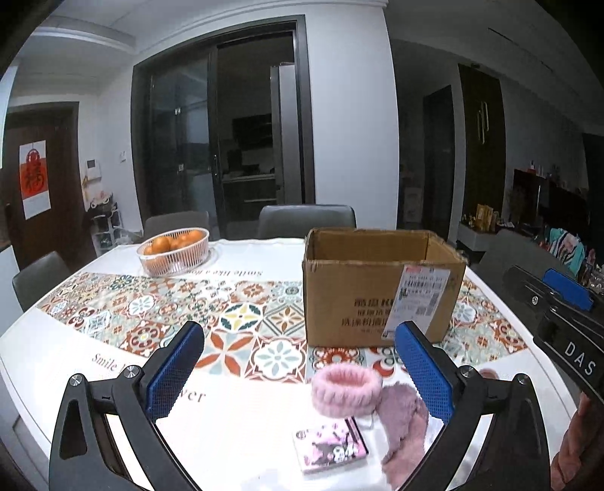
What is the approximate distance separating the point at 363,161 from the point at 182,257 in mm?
1271

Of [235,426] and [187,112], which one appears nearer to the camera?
[235,426]

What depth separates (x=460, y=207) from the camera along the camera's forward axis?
215.9 centimetres

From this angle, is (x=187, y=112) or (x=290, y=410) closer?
(x=290, y=410)

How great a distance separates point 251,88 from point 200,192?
2015 mm

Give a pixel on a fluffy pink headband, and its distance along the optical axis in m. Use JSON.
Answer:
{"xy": [345, 389], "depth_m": 0.216}

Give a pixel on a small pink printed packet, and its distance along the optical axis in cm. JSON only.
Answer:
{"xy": [330, 448], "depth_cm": 17.3}

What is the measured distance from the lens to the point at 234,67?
190.5 centimetres

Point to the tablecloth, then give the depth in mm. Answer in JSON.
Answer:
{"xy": [151, 314], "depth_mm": 429}

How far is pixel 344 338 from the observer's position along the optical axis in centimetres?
32.9

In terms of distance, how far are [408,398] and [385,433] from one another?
0.051m

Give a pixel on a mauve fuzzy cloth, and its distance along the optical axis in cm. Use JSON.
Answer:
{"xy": [402, 419], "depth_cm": 18.8}

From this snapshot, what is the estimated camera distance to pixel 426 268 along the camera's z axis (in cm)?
26.7

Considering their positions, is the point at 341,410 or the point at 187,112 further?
the point at 187,112

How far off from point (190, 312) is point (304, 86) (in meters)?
1.504

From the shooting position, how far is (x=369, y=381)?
0.226m

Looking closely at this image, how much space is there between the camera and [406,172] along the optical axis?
130.49 inches

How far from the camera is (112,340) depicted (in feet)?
1.104

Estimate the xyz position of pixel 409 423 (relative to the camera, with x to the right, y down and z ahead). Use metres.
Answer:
(0.124, 0.187, 0.190)

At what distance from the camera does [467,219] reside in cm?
204.4

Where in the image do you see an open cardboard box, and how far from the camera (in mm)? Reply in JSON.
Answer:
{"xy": [381, 287], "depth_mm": 285}

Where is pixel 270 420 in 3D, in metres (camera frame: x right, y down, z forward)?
(-0.035, 0.199, 0.231)
